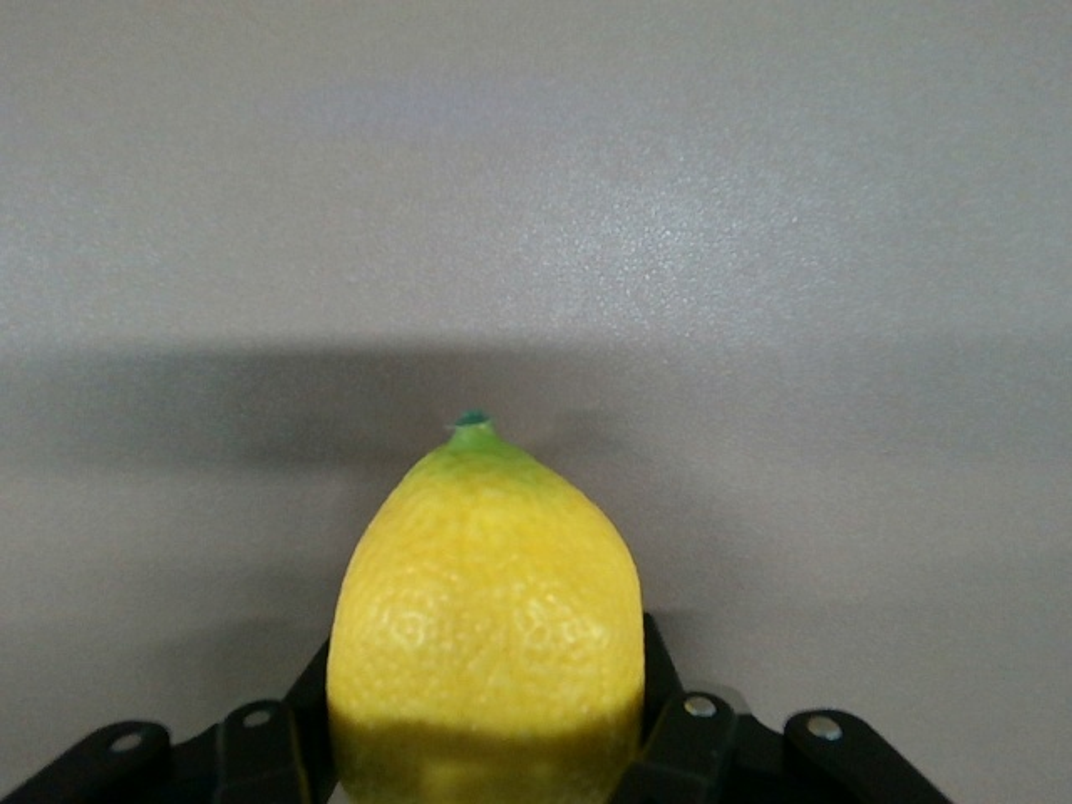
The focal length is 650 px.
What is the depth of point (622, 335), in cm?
14.8
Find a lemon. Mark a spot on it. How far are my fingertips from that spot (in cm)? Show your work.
Where the fingertips would meet: at (497, 640), depth ~ 16.4 cm
Lemon: at (486, 660), depth ~ 10.4 cm
Ahead = object depth - fingertip depth = 10.4 - 16.4 = -6.0 cm
Right of the fingertips ~ 0.2 cm
Down from the fingertips ~ -1.8 cm
Distance = sqrt(ahead**2 + right**2 + down**2) = sqrt((-6.0)**2 + 0.2**2 + (-1.8)**2) = 6.3 cm
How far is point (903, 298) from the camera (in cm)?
14.7
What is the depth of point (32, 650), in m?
0.158
